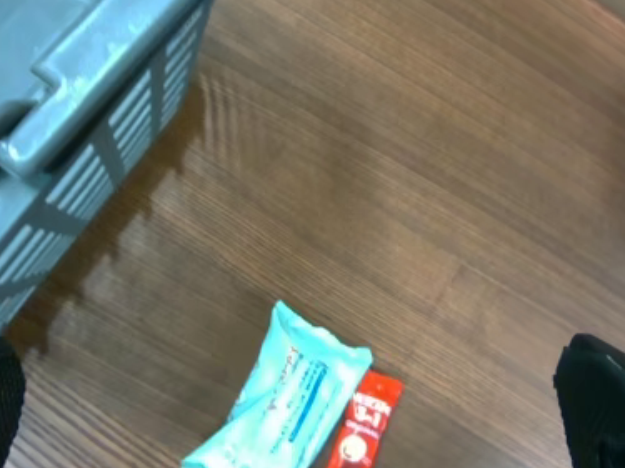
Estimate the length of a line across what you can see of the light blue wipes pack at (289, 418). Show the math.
Real span ≈ 6.3 cm
Edge pixels: (242, 390), (325, 440)
Apparent span = √((325 - 242)² + (440 - 390)²) = 97 px
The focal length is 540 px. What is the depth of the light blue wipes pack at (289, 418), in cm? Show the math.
Depth = focal length × real span / apparent span = 540 × 6.3 / 97 = 35.1 cm
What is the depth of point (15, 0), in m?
0.375
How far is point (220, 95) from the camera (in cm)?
41.1
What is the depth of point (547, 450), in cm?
40.0
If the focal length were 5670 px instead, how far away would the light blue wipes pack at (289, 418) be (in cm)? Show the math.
Depth = focal length × real span / apparent span = 5670 × 6.3 / 97 = 368.3 cm
